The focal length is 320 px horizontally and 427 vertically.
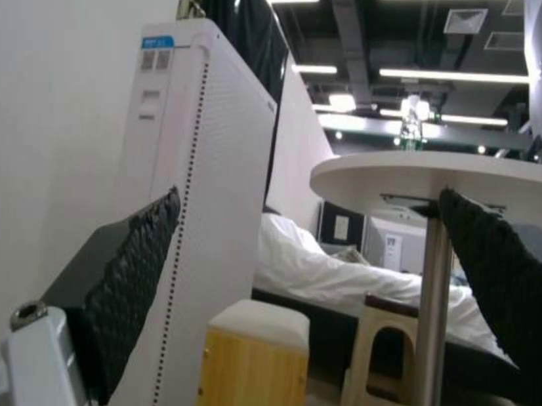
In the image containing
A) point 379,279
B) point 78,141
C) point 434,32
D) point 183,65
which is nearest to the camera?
point 183,65

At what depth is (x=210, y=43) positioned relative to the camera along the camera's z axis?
0.942 m

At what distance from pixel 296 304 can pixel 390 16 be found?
420.7cm

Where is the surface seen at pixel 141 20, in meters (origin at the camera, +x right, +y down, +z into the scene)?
(-0.579, -0.613, 1.446)

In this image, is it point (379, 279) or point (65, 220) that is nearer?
point (65, 220)

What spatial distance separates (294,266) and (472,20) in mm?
4094

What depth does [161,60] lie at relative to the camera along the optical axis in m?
0.987

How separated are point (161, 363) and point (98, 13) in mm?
1018

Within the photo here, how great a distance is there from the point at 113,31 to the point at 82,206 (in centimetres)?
54.5

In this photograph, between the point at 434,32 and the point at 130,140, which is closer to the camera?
the point at 130,140

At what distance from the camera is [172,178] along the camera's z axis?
939mm

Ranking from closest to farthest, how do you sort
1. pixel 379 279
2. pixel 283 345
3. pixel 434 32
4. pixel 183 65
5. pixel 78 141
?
pixel 283 345, pixel 183 65, pixel 78 141, pixel 379 279, pixel 434 32

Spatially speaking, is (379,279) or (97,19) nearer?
(97,19)

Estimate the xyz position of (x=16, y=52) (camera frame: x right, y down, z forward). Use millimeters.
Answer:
(-783, -347, 1010)

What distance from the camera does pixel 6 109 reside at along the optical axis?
100.1cm

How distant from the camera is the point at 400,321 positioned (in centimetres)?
135.1

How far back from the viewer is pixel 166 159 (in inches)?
37.94

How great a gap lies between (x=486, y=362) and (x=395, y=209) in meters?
1.229

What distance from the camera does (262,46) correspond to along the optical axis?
2605mm

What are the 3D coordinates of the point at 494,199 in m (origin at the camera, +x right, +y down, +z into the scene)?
(0.467, -0.006, 0.641)

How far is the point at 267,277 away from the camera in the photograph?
6.494ft

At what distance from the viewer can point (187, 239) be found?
0.965 m

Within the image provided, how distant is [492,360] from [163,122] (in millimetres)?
1788
